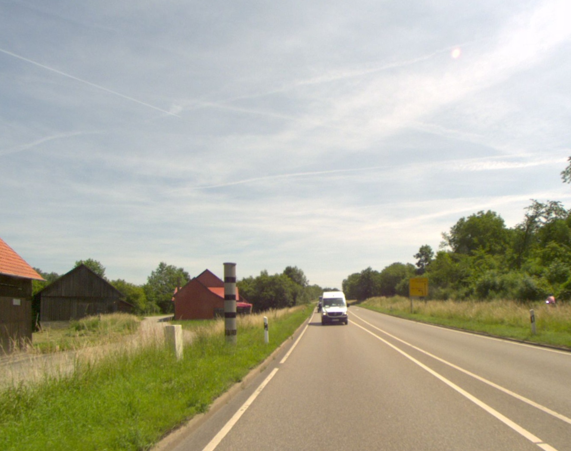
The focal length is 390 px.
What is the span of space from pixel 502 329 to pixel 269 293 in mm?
62254

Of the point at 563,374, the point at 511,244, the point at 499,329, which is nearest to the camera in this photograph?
the point at 563,374

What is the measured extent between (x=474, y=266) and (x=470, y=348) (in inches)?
2267

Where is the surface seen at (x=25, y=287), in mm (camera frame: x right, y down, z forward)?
(-15282, 3974, 25157)

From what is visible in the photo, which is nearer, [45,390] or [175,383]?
[45,390]

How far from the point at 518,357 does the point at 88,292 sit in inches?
2536

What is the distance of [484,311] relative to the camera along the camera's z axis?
910 inches

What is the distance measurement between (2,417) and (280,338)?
12.2 metres

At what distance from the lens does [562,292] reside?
3080cm

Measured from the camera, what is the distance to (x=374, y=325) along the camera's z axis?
83.1ft

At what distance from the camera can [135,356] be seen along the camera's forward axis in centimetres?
895

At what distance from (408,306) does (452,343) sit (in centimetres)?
3207

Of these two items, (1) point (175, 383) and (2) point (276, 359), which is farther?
(2) point (276, 359)

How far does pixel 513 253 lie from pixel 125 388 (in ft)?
216

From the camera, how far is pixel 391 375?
826 cm

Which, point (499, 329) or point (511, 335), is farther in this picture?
point (499, 329)

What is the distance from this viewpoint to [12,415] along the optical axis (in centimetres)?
491

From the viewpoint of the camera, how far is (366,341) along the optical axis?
15980 mm

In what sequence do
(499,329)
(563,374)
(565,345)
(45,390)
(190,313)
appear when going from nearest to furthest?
(45,390) < (563,374) < (565,345) < (499,329) < (190,313)

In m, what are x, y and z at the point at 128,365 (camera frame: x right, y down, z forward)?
(-3.21, 2.93, 8.16)

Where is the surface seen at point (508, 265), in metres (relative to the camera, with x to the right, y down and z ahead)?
(35.65, 6.13, 58.65)

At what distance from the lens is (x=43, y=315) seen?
59.6 meters

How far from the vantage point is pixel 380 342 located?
50.0 ft
